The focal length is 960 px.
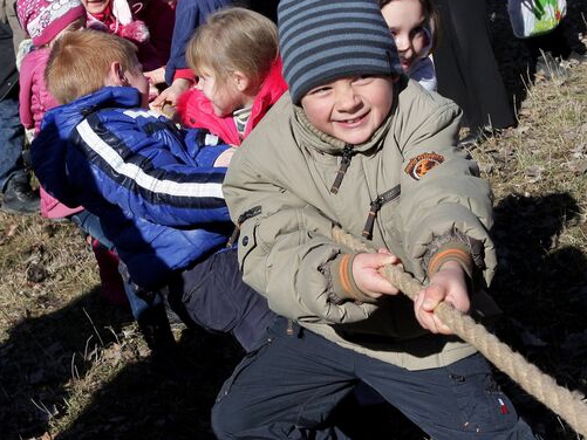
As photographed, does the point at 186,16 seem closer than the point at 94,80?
No

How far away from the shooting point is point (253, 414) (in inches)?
134

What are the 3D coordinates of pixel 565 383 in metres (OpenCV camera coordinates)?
(1.22, 0.73, 4.28)

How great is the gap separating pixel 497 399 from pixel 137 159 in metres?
2.00

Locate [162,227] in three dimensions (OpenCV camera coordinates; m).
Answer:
(-0.59, 0.03, 4.36)

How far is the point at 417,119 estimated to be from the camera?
303 cm

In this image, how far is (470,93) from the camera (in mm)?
7283

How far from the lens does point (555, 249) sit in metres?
5.28

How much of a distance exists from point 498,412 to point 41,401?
316 cm

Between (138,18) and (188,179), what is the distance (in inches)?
140

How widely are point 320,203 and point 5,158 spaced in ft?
18.9

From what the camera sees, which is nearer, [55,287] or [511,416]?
[511,416]

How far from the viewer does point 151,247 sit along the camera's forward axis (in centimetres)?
437

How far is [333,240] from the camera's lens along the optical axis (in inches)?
122

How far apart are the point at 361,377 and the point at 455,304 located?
107 centimetres

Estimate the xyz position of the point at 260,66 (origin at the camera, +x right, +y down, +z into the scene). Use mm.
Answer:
(-151, -710, 4457)

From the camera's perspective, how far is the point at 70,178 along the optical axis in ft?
15.3

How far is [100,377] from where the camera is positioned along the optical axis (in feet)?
18.1

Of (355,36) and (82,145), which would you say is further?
(82,145)

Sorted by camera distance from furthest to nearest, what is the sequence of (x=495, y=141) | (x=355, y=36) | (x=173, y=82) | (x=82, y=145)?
(x=495, y=141) > (x=173, y=82) > (x=82, y=145) > (x=355, y=36)

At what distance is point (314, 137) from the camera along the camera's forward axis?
3121 millimetres

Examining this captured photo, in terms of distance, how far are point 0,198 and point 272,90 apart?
17.5 feet

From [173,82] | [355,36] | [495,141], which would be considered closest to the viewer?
[355,36]
